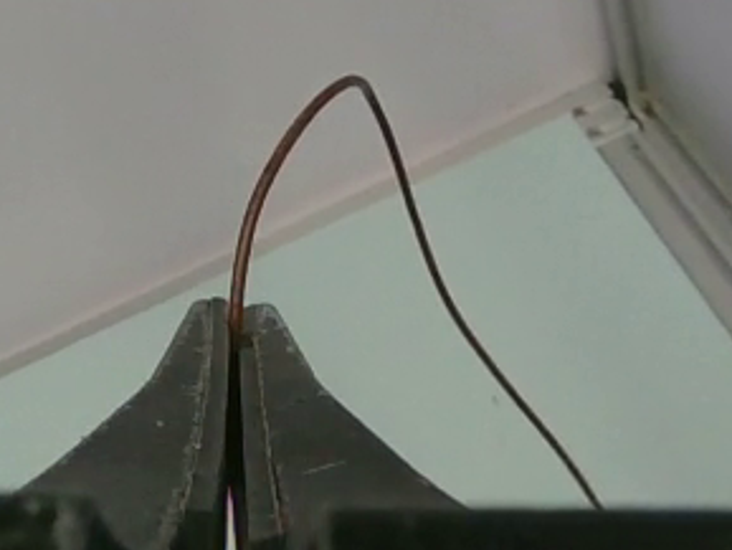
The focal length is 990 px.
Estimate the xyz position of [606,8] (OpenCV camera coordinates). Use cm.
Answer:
(20.7, -23.1, 87.4)

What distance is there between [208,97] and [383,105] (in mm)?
161

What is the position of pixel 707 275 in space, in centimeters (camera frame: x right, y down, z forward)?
(25.8, -0.1, 79.0)

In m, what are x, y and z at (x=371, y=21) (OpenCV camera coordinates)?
(0.003, -0.210, 0.815)

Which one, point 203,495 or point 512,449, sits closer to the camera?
point 203,495

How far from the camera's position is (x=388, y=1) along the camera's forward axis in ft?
2.650

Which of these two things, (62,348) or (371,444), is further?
(62,348)

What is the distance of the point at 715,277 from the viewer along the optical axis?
2.584 ft

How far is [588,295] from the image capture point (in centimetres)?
80.8

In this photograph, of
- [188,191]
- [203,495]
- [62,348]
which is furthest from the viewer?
[62,348]

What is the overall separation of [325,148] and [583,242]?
24.0 cm

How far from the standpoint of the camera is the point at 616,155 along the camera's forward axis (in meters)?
0.887

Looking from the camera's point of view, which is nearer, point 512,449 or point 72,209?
point 512,449

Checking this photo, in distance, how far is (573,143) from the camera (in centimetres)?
90.2

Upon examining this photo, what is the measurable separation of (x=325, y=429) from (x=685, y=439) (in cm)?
67.0

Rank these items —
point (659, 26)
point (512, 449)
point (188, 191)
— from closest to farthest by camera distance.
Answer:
point (512, 449) < point (659, 26) < point (188, 191)

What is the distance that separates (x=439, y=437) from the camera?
78.0 cm

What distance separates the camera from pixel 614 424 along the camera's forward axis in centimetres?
74.3

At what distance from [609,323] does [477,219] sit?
0.157 meters

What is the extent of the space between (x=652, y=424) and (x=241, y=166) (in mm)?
402

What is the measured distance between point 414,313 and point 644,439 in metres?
0.214

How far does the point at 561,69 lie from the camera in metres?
0.918

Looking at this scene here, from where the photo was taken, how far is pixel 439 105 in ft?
2.974
